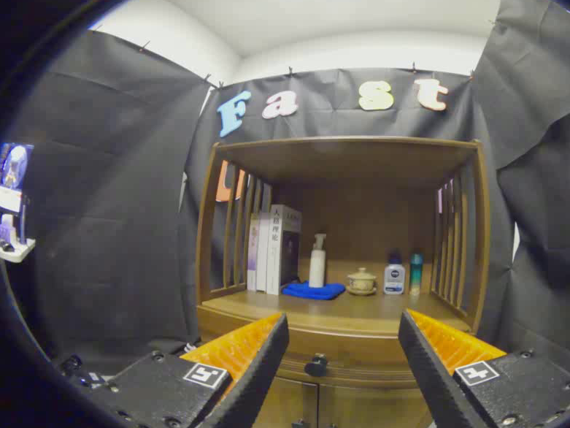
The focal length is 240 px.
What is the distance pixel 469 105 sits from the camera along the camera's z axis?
817 mm

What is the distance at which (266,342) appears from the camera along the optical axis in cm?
10.4

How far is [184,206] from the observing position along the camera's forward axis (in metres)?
1.334

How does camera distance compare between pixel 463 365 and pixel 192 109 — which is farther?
pixel 192 109

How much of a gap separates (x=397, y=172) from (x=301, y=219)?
35.5cm

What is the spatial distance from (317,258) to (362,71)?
50.72 inches

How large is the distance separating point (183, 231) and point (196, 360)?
135.0 centimetres

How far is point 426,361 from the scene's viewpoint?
69mm

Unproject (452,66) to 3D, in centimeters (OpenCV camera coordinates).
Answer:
(99.2, -116.7, 93.3)

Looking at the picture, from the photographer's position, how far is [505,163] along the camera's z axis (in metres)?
0.646

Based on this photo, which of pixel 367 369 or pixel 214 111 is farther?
pixel 214 111

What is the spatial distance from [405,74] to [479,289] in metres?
1.396

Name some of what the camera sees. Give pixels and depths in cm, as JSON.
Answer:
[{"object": "small white bottle", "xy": [393, 275], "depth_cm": 59.4}, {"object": "small lidded pot", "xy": [360, 281], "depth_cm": 59.2}, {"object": "blue cloth", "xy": [313, 291], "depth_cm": 57.8}, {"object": "dark round knob", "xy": [315, 366], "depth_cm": 31.8}, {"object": "brown wooden cabinet", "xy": [346, 247], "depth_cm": 70.4}, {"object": "countertop", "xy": [346, 307], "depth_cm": 48.7}]

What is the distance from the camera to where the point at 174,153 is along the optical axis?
1.236m

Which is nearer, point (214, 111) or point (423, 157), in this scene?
point (423, 157)

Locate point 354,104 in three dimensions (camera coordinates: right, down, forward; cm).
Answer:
(33.5, -69.0, 110.3)

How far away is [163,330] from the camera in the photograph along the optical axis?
1067 millimetres

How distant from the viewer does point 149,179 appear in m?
1.102
